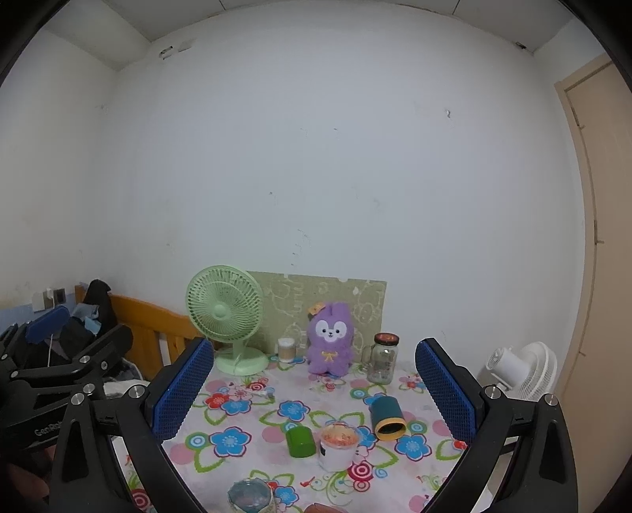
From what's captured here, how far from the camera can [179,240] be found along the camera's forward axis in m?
0.791

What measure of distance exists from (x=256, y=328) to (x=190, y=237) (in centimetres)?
42.8

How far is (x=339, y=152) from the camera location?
28.05 inches

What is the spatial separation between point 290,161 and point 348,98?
0.316 metres

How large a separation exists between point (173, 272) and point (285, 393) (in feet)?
1.969

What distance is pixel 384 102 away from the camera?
675mm

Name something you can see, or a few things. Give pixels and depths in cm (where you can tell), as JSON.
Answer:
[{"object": "small round swab box", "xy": [286, 349], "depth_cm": 74.6}, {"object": "dark lid", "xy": [386, 339], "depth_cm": 63.2}, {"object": "glass vessel", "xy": [251, 496]}, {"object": "purple plush rabbit", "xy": [330, 342], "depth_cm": 67.7}, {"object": "orange-speckled lid", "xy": [339, 442], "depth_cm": 32.9}, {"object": "pale green desk fan", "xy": [225, 316], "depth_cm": 57.5}]

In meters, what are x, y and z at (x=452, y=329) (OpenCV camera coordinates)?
(0.485, 0.207, 0.734)

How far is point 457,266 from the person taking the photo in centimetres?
71.2

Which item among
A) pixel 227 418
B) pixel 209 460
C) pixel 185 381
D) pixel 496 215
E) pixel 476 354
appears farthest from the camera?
pixel 476 354

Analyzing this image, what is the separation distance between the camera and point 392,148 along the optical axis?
69.4cm

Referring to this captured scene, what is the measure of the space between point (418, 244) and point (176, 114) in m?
1.065

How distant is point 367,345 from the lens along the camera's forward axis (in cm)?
76.8

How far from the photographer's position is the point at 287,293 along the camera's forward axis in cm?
77.8

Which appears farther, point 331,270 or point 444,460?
point 331,270

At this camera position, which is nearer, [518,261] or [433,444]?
[433,444]

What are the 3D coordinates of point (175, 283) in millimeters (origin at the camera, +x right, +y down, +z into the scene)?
(-522, 49, 810)

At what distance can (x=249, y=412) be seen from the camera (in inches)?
18.80
